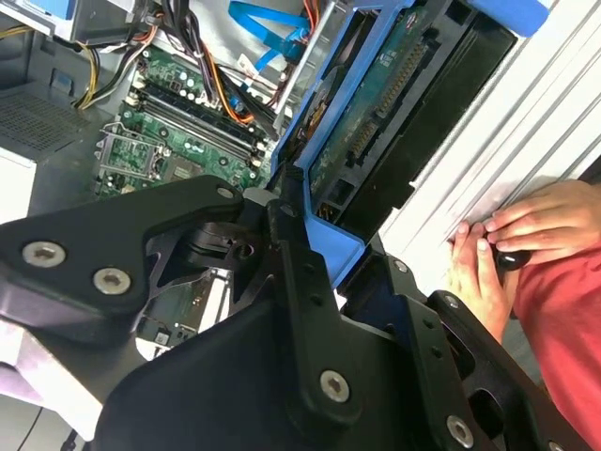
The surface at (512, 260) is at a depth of 0.474 m.
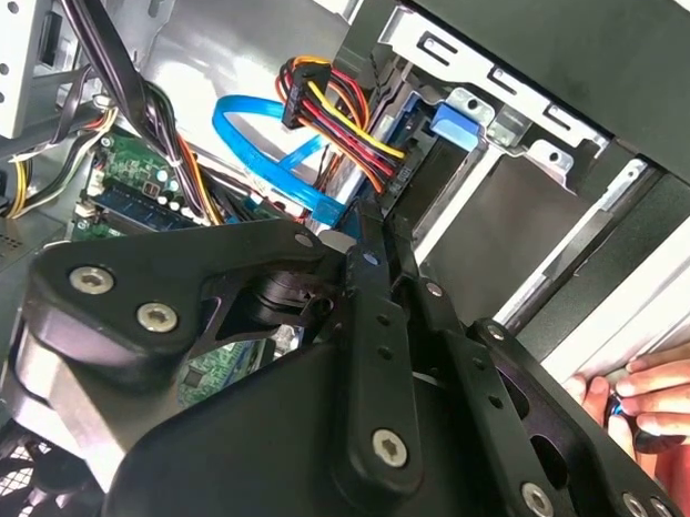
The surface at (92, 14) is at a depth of 0.168 m.
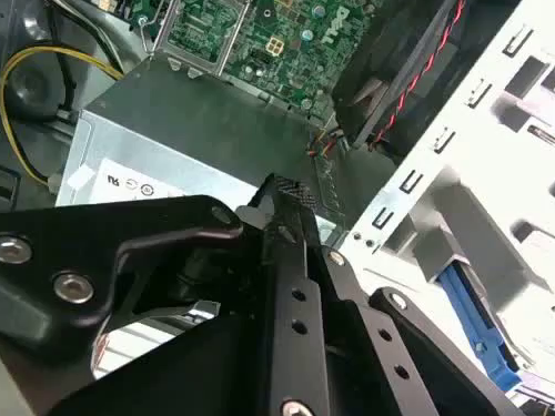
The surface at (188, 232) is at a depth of 0.103 m.
